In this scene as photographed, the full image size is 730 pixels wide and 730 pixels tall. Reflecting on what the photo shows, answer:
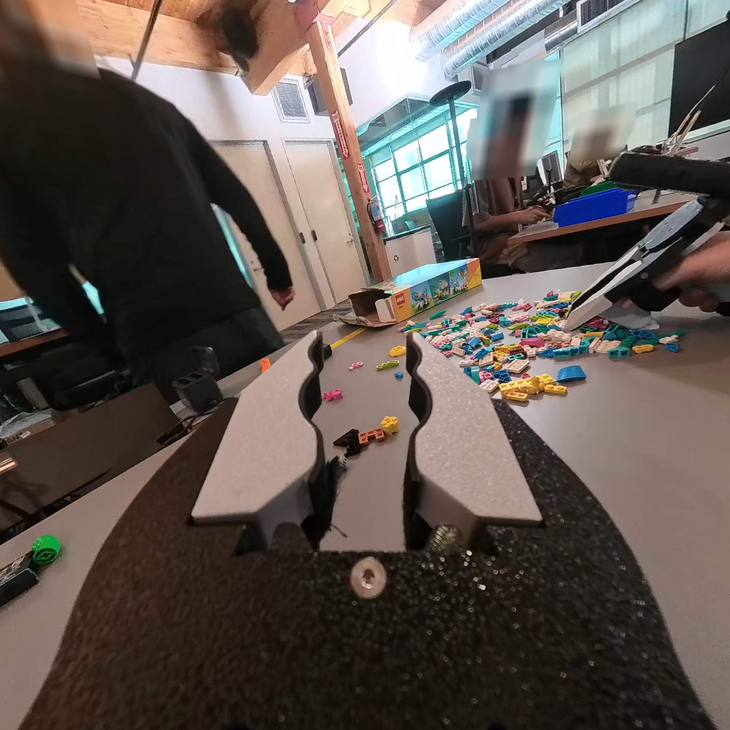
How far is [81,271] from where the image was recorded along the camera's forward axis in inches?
25.11

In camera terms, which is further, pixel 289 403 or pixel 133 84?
pixel 133 84

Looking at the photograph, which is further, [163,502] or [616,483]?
[616,483]

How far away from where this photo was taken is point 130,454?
1.459ft

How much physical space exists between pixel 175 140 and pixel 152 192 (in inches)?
5.56

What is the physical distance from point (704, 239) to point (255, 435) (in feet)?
1.305

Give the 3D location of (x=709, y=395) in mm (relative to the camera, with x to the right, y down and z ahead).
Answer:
(253, 23, 225)

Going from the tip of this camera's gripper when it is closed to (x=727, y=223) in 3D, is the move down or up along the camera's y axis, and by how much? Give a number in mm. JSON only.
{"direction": "up", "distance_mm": 1203}

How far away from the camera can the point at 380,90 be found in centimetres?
418.8

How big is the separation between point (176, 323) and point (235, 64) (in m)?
4.688

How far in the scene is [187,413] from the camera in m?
0.501

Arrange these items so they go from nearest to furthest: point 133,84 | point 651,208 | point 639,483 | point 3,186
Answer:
point 639,483 → point 3,186 → point 133,84 → point 651,208

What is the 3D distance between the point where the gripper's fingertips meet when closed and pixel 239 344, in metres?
0.696

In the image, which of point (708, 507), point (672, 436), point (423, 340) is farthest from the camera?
point (672, 436)

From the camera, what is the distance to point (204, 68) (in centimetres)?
342.7

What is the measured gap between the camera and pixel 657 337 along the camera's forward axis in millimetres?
309

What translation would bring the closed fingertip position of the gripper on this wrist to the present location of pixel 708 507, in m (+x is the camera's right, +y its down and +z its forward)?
(0.177, 0.089, 0.006)

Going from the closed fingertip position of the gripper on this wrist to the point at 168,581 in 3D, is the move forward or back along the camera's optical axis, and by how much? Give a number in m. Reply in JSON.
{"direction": "back", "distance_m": 0.100}

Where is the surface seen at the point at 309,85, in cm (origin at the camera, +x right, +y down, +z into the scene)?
(-79.2, -399.6, 438.3)

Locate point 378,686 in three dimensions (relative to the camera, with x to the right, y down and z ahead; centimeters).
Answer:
(0.2, 4.1, 3.9)

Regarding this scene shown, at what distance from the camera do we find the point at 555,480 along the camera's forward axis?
0.070 m

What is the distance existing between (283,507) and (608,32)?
751.9 cm

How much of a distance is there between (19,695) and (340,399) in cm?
30.6

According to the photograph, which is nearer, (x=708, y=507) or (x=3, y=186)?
(x=708, y=507)

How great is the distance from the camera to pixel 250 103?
3.894 meters

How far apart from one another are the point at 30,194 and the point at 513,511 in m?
0.903

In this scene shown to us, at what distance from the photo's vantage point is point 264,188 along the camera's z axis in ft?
13.634
